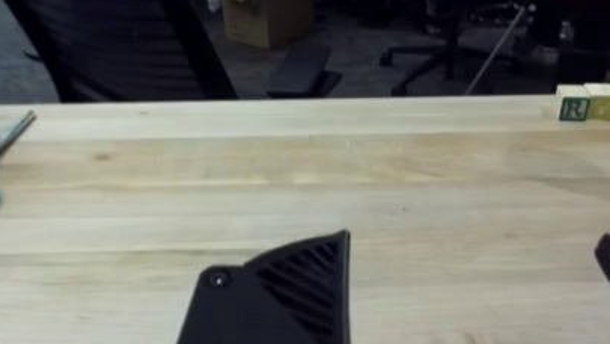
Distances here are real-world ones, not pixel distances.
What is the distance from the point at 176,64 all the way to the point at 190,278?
2.066ft

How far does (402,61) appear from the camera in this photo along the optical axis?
298.6cm

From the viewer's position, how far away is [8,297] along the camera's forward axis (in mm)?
423

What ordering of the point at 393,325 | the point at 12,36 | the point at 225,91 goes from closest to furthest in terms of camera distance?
1. the point at 393,325
2. the point at 225,91
3. the point at 12,36

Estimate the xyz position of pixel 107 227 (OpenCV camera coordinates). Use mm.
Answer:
(-169, 48, 489)

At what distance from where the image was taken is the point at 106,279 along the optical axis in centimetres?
43.3

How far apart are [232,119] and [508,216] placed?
1.093 feet

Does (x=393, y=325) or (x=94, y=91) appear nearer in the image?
(x=393, y=325)

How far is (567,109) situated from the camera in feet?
1.912

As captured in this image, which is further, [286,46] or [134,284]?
[286,46]

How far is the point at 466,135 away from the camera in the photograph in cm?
58.1

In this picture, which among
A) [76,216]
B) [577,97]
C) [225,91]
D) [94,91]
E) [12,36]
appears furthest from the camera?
[12,36]

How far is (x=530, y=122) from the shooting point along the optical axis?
0.594 metres

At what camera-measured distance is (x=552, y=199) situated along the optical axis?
1.562 ft

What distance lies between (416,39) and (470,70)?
1.723 feet

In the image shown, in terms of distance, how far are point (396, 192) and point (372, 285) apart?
0.405 feet

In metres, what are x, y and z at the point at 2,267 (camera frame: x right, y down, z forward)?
(-0.238, 0.076, 0.452)

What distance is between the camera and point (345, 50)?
3.150m

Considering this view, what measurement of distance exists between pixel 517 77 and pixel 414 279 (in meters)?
2.587

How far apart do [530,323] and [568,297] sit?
0.134 ft

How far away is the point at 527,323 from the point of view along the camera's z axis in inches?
14.22

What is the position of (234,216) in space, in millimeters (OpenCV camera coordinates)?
(-61, 40, 489)
